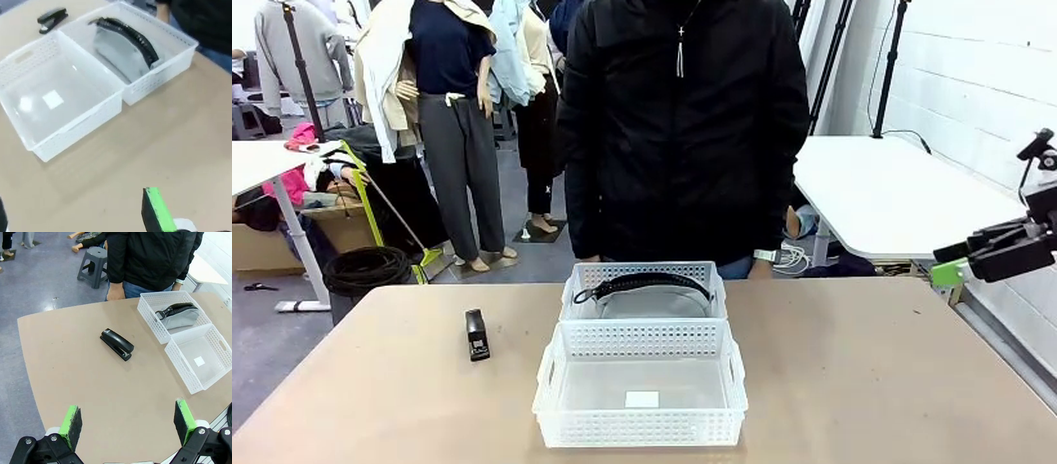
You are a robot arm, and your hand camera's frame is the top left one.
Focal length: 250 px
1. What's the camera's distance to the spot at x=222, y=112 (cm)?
47.5 cm
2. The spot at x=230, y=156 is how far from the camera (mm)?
423 mm
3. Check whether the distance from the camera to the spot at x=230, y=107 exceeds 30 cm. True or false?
True
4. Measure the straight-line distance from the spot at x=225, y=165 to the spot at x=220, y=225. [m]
0.109 m
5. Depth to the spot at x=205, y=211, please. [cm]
37.3 cm
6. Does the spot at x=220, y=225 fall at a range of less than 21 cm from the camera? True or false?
False
